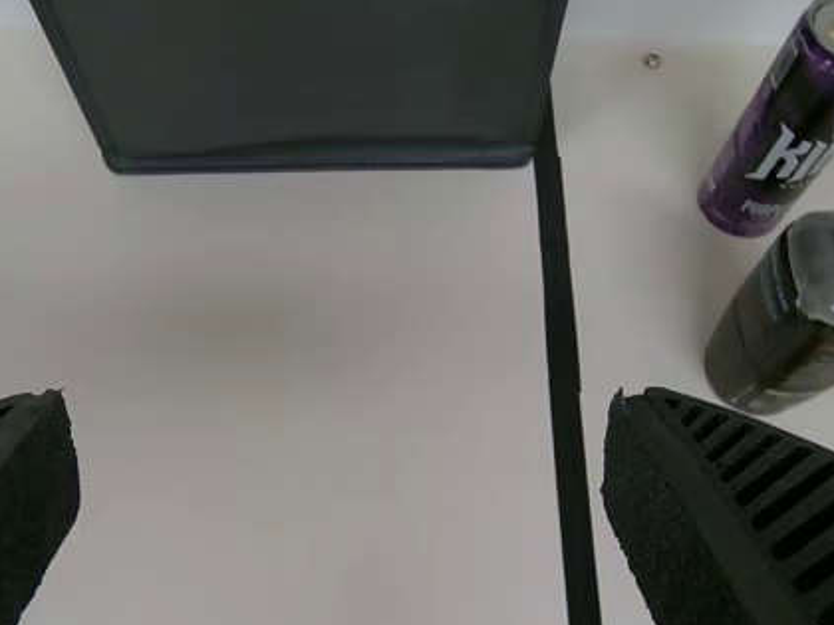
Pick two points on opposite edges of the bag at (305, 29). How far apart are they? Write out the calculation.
Actual span ~ 28.2 cm
Endpoints: (46, 29), (558, 29)
Apparent span = 558 - 46 = 512 px
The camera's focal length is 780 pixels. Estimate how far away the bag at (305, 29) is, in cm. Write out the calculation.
Distance = focal length * actual span / apparent span = 780 * 28.2 / 512 = 43.0 cm
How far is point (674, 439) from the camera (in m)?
0.098
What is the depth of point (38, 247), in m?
0.506
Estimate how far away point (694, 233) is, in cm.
52.2
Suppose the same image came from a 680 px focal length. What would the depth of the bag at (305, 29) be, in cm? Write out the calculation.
Distance = focal length * actual span / apparent span = 680 * 28.2 / 512 = 37.5 cm
